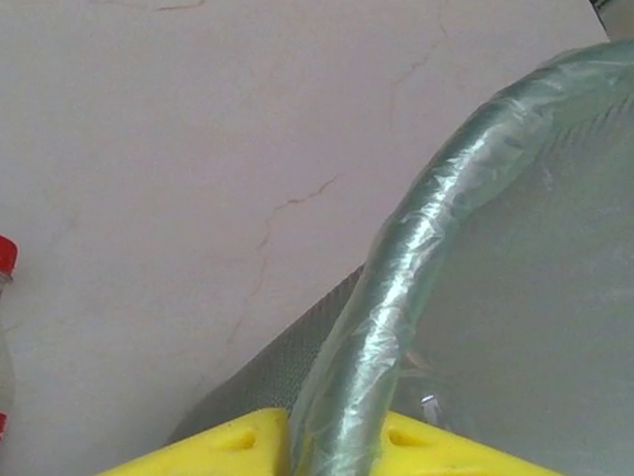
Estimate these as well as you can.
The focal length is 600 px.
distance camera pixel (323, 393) 3.0 inches
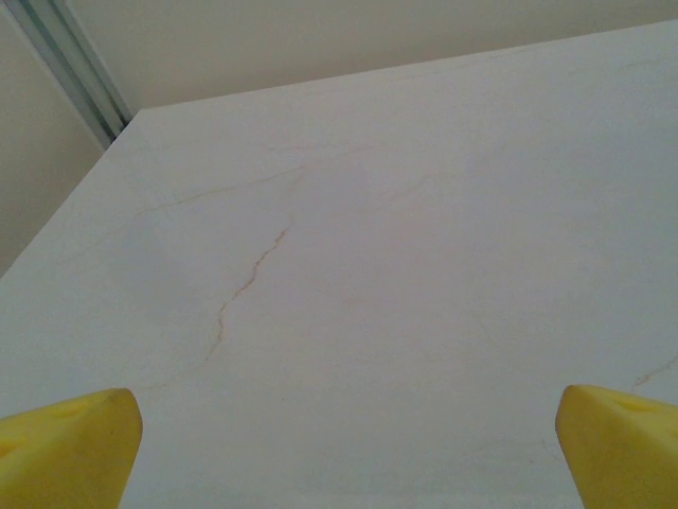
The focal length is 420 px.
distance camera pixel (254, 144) 13.7 inches
